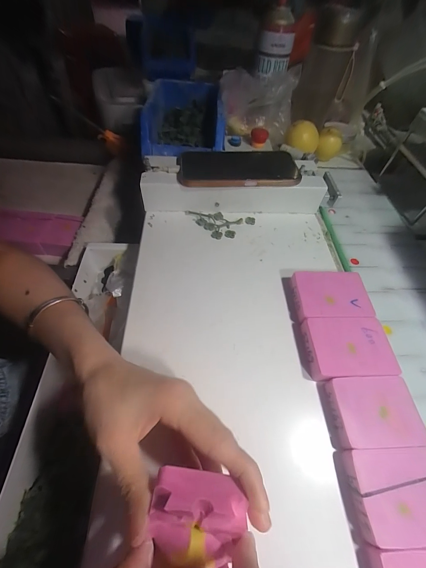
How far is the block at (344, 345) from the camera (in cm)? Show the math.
Endpoints: (304, 350), (390, 344)
True size ≈ 8.4 cm
Apparent size = √((390 - 304)² + (350 - 344)²) = 86 px
Focal length ≈ 250 px
Distance from the camera = focal length · true size / apparent size = 250 · 8.4 / 86 = 24.4 cm
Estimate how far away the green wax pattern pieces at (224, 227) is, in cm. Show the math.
Endpoints: (193, 220), (255, 221)
True size ≈ 8.7 cm
Apparent size = √((255 - 193)² + (221 - 220)²) = 62 px
Distance from the camera = focal length · true size / apparent size = 250 · 8.7 / 62 = 35.1 cm
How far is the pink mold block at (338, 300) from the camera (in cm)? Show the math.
Endpoints: (292, 298), (367, 292)
True size ≈ 8.3 cm
Apparent size = √((367 - 292)² + (298 - 292)²) = 75 px
Distance from the camera = focal length · true size / apparent size = 250 · 8.3 / 75 = 27.7 cm
